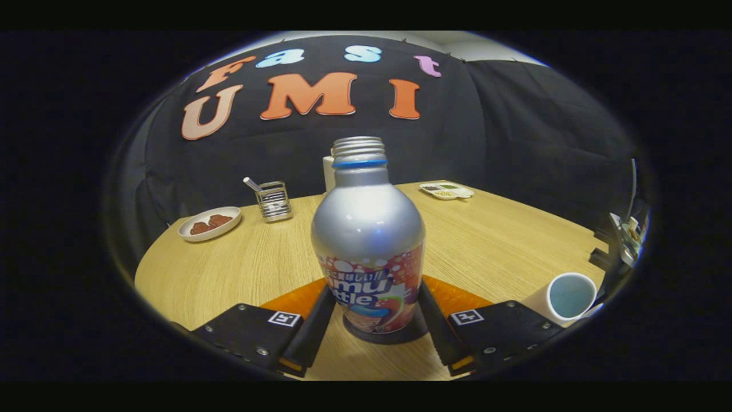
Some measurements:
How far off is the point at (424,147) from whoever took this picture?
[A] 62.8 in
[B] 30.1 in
B

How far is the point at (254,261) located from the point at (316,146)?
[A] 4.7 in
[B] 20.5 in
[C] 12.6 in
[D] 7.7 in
B

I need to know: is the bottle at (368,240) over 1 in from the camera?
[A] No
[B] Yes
B

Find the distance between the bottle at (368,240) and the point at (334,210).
1.0 in

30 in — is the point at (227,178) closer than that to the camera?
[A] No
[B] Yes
B

